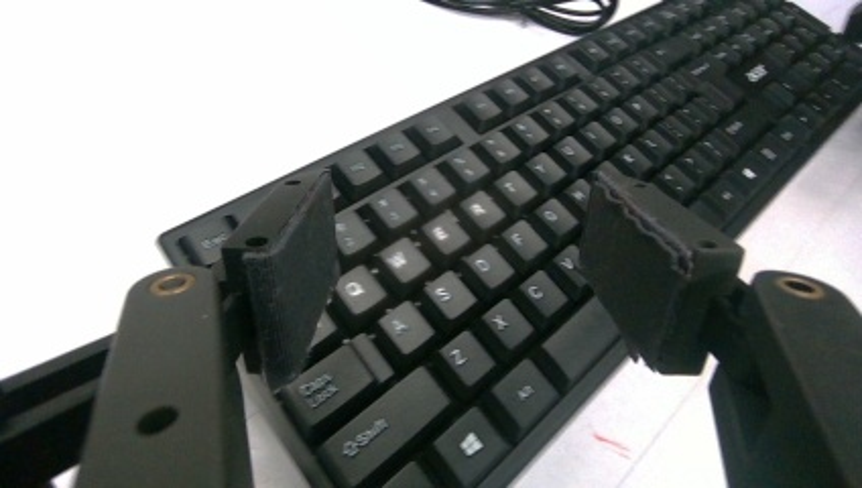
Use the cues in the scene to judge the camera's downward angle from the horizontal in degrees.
approximately 57 deg
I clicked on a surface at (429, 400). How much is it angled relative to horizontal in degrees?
approximately 3 deg
